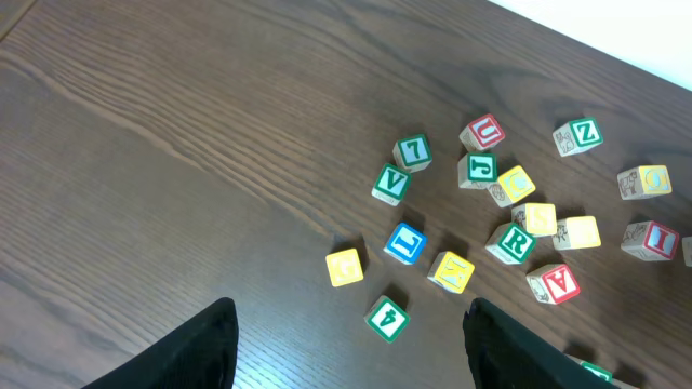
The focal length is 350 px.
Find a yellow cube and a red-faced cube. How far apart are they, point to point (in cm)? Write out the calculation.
Yellow cube: pixel (344, 269), depth ≈ 33.0 cm
Red-faced cube: pixel (481, 135), depth ≈ 36.2 cm
Gap in the image plane ≈ 19.3 cm
Depth gap = 36.2 - 33.0 = 3.2 cm
Distance = sqrt(gap in the image plane^2 + depth gap^2) = sqrt(19.3^2 + 3.2^2) = 19.6 cm
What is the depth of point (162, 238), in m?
0.363
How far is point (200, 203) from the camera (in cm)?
37.1
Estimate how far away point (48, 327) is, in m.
0.341
